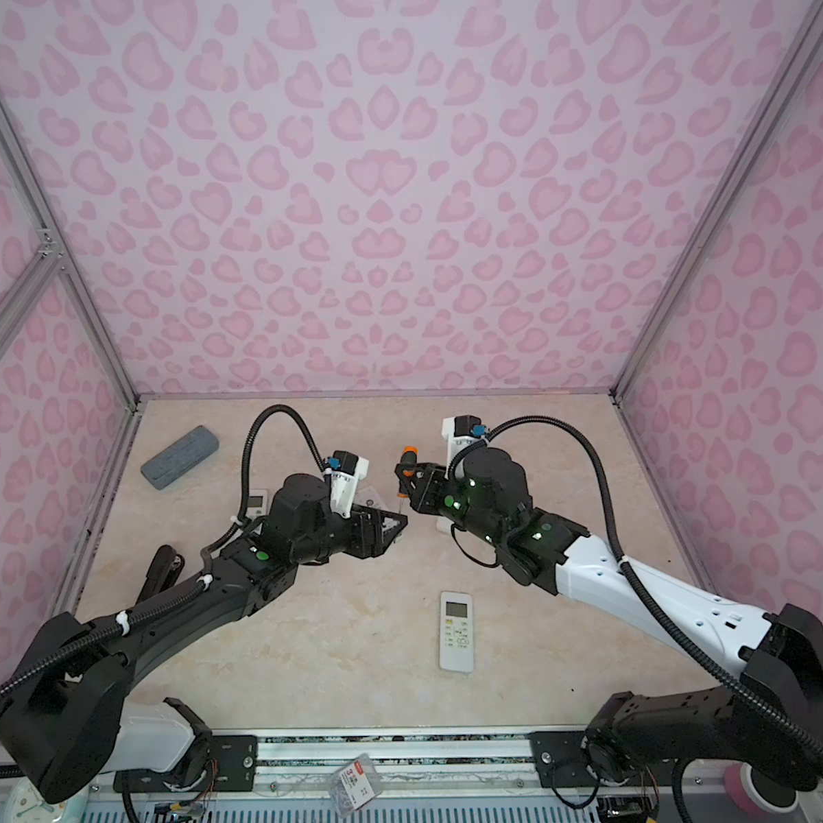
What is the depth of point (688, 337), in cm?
104.0
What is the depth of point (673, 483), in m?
1.103
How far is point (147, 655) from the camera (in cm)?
46.3
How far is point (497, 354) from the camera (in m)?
1.192
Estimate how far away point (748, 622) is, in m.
0.449
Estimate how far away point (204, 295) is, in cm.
105.7
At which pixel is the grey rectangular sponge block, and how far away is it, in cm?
(170, 463), 106.9 cm
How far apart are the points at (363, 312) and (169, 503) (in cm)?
56.5
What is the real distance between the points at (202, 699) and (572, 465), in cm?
84.7
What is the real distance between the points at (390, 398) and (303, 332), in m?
0.263
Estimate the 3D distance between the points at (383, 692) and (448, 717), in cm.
10.6
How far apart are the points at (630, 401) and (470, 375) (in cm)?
40.3
